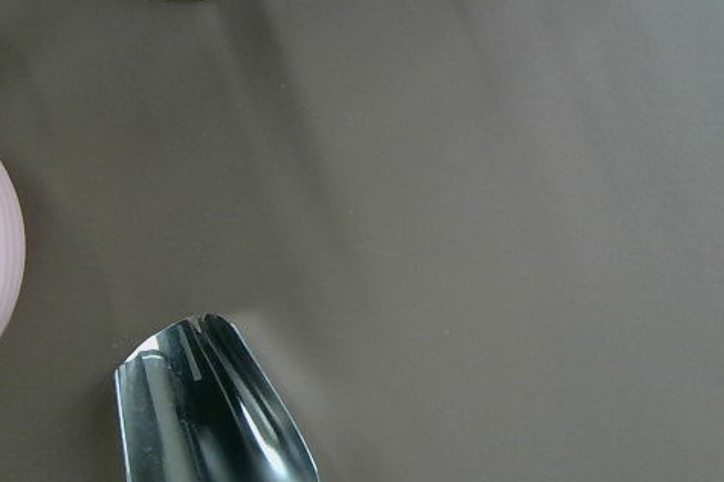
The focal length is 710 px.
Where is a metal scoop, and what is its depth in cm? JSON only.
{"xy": [223, 481], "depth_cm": 36.4}
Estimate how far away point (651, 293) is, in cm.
38.7
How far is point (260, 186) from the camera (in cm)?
39.2
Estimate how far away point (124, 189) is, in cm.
39.3
